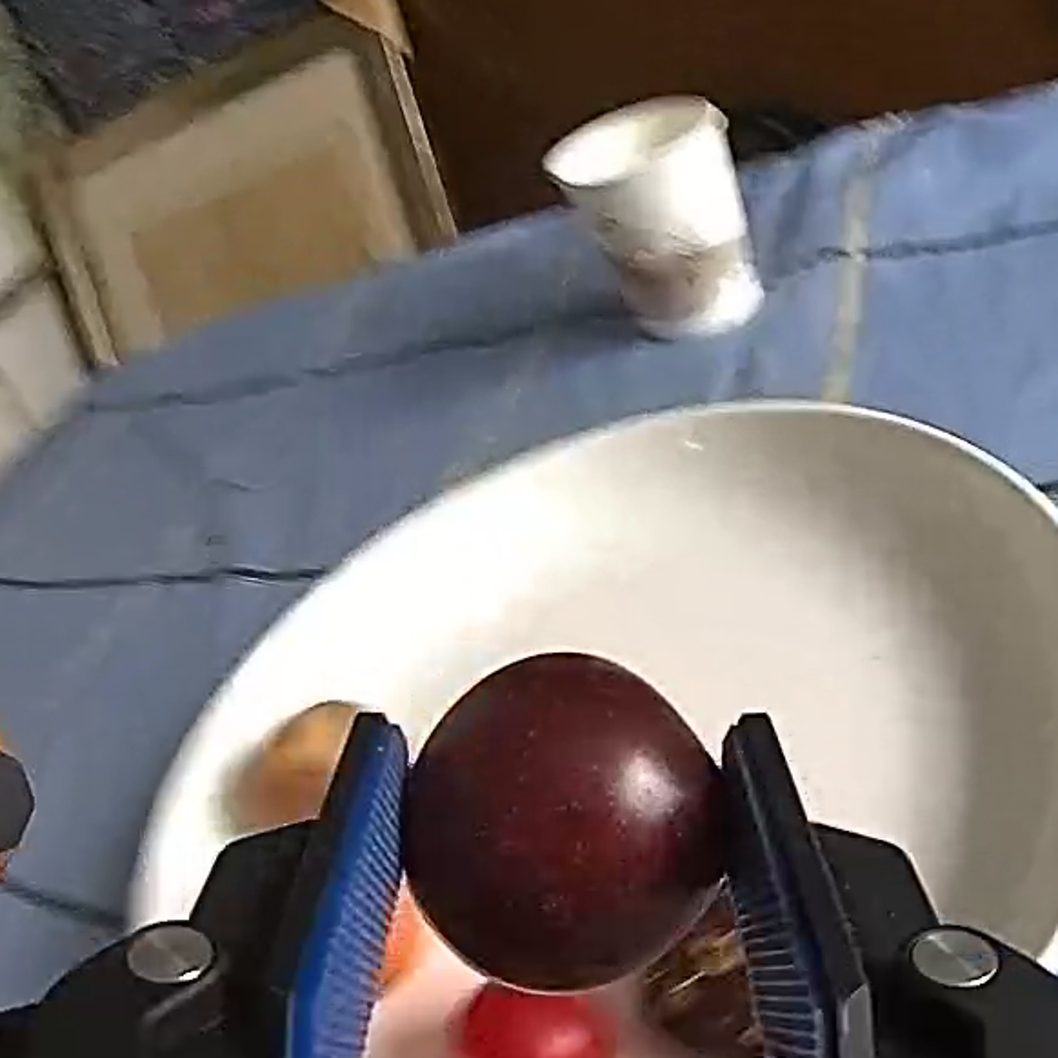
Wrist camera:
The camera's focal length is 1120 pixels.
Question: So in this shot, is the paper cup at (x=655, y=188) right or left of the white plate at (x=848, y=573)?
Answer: Left.

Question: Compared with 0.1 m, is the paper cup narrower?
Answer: Yes.

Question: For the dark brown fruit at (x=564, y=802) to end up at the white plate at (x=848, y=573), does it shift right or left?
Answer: Right.

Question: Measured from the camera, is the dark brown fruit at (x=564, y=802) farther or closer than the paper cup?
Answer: Closer.

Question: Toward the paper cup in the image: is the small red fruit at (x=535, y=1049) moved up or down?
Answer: Up.

